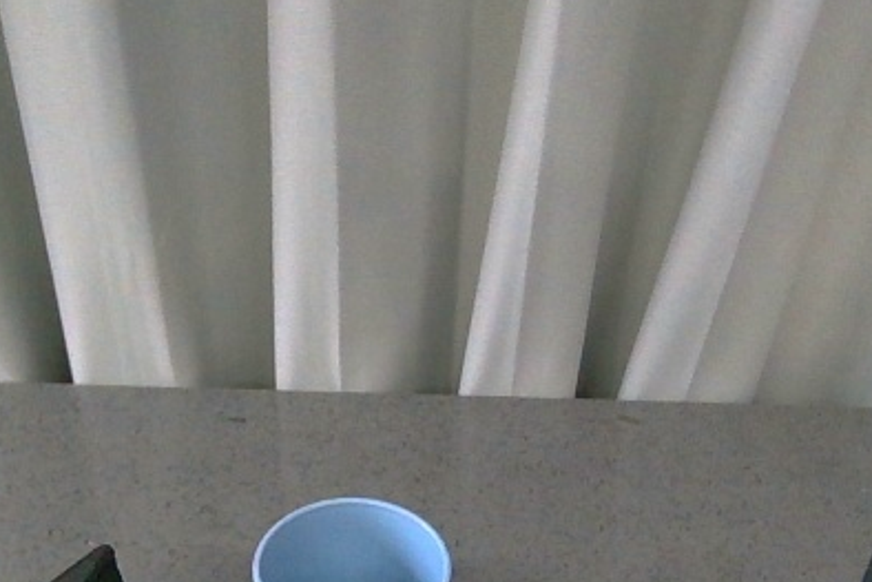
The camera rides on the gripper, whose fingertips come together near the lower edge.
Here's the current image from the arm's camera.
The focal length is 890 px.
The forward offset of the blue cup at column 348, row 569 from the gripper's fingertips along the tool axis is 22.7 centimetres.
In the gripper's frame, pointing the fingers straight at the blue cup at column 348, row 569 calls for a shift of 3.1 centimetres to the left and 19.8 centimetres down.
